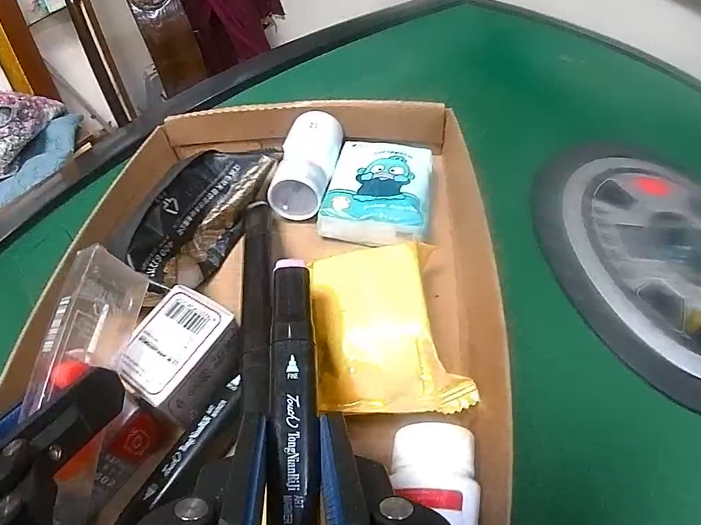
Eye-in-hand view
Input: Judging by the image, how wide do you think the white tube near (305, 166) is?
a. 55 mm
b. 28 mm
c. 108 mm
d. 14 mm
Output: b.
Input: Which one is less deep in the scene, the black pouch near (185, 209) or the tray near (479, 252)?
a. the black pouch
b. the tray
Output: b.
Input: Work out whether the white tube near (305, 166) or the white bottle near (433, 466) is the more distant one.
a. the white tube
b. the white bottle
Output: a.
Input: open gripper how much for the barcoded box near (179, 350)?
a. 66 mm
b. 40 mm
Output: b.
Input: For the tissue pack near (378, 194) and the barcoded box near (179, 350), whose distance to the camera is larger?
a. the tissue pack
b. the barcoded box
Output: a.
